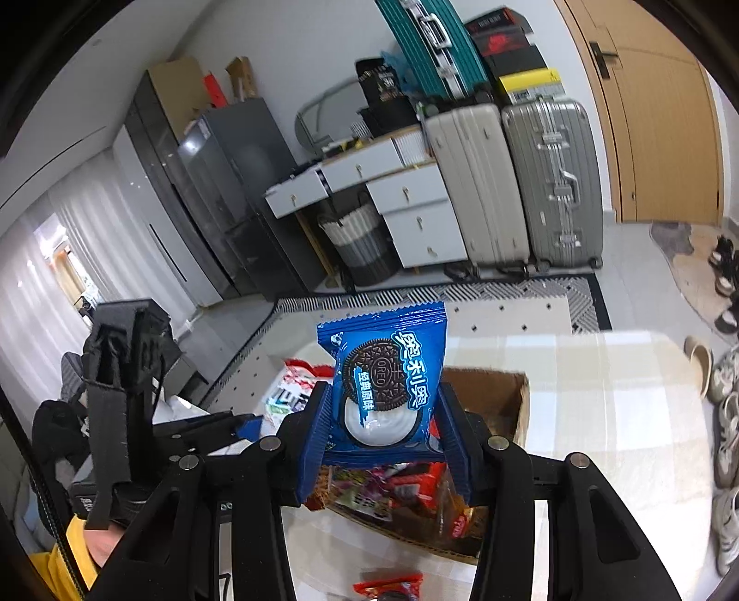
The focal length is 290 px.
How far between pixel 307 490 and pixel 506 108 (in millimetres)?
1295

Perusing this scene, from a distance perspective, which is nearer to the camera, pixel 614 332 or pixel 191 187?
pixel 614 332

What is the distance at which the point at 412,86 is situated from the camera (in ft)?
3.250

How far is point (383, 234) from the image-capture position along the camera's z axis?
1708mm

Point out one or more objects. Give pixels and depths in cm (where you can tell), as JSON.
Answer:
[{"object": "noodle bag", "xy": [295, 383]}, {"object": "blue Oreo pack", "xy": [385, 383], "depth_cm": 11.2}, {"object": "box", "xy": [508, 393], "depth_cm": 24.0}]

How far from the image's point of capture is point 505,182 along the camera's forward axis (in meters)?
1.055

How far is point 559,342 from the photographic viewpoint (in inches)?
13.51

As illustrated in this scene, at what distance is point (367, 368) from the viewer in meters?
0.117

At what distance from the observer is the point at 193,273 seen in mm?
2729

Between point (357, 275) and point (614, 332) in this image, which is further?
point (357, 275)

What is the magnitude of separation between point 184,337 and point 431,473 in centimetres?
351.8

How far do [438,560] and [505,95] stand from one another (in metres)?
1.464

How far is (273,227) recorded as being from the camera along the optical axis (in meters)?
1.798

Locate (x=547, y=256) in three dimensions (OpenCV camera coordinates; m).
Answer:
(0.795, -0.303, 1.180)

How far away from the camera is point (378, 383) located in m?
0.112

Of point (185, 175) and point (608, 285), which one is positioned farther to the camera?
point (185, 175)

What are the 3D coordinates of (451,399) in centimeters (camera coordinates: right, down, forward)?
(2.6, 3.0, 10.2)

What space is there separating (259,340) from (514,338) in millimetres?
1879
